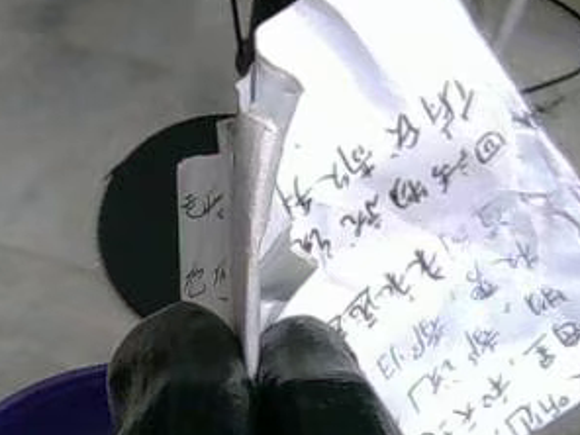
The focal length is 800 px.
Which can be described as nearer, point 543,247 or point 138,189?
point 543,247

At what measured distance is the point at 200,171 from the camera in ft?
0.368

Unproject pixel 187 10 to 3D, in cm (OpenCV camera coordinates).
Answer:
(-12.6, -24.5, 98.7)

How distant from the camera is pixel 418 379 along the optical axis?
127 mm

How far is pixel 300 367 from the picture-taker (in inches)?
3.19

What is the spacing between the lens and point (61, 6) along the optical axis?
0.967 metres

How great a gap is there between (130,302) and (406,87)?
68.8 cm

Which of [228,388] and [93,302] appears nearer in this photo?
[228,388]

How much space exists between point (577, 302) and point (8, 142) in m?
0.816

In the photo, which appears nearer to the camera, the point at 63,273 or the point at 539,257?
the point at 539,257

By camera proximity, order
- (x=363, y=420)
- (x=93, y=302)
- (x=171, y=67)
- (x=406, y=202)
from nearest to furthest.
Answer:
(x=363, y=420) < (x=406, y=202) < (x=93, y=302) < (x=171, y=67)

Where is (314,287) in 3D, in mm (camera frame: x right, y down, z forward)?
(3, 10, 119)

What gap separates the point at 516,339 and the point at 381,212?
0.031m

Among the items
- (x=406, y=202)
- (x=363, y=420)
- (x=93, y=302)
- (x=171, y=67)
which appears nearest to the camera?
(x=363, y=420)

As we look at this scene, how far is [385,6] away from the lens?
0.372 ft

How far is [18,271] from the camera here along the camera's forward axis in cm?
78.6

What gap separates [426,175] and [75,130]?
803 mm

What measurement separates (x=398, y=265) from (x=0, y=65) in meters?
0.880

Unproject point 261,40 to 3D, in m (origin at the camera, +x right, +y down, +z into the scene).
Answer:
(-0.004, -0.023, 0.109)

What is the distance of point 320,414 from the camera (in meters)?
0.071

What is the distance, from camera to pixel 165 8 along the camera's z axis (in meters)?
0.985

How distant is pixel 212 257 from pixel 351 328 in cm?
2.7

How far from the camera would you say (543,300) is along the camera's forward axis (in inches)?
5.14
